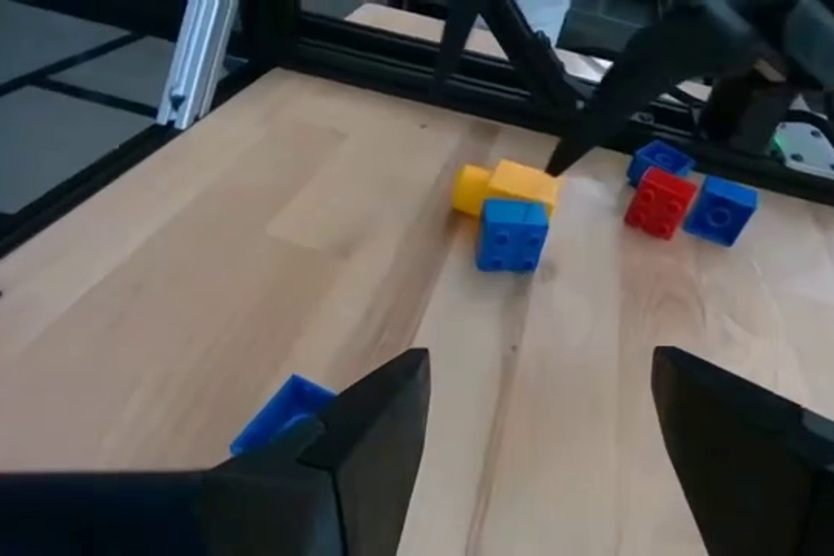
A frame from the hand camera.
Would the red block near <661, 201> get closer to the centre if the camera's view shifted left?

No

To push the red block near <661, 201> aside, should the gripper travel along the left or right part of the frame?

Right

